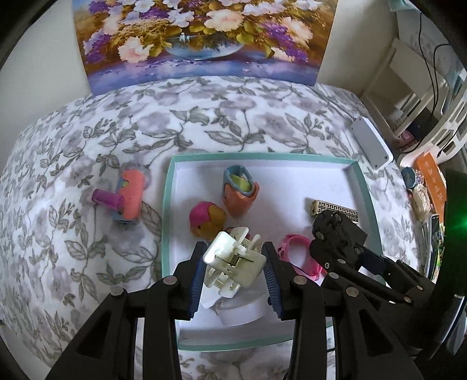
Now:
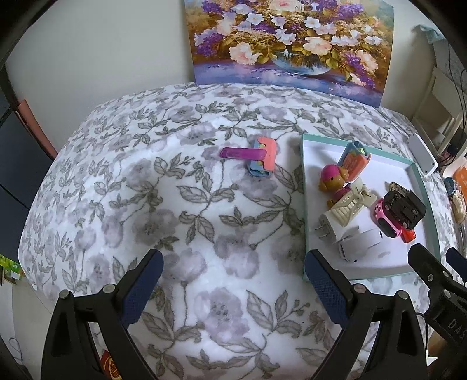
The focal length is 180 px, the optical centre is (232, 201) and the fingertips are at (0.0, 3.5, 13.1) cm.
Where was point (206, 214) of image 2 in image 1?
[87, 272]
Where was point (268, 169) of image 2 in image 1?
[128, 217]
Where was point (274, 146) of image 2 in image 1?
[140, 179]
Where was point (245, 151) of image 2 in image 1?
[106, 196]
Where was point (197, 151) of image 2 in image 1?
[76, 196]
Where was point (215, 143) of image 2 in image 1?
[90, 182]
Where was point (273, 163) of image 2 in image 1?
[136, 206]
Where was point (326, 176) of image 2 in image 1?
[193, 223]
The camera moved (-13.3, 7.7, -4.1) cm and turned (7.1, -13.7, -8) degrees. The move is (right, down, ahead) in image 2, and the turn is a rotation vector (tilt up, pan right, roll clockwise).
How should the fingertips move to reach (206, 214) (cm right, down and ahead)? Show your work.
Same point in image 1: (87, 272)
Lens distortion: too large to triangulate
Depth by eye ≈ 24.6 cm
Right of the camera = (x - centre x) · depth / focal length = (206 - 232) · 24.6 / 180 = -3.6 cm
Down from the camera = (y - centre y) · depth / focal length = (214 - 201) · 24.6 / 180 = 1.8 cm
From the fingertips = (right, down, depth) - fingertips = (-3.6, 1.8, 24.6) - (0.0, 3.5, 13.1) = (-3.6, -1.7, 11.5) cm
Between the fingers? no
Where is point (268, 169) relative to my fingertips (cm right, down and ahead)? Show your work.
Same point in image 1: (128, 217)
Lens distortion: too large to triangulate
Depth by eye ≈ 25.3 cm
Right of the camera = (x - centre x) · depth / focal length = (268 - 232) · 25.3 / 180 = 5.1 cm
Down from the camera = (y - centre y) · depth / focal length = (169 - 201) · 25.3 / 180 = -4.5 cm
From the fingertips = (right, down, depth) - fingertips = (5.1, -4.5, 25.3) - (0.0, 3.5, 13.1) = (5.1, -8.0, 12.2) cm
Between the fingers? no
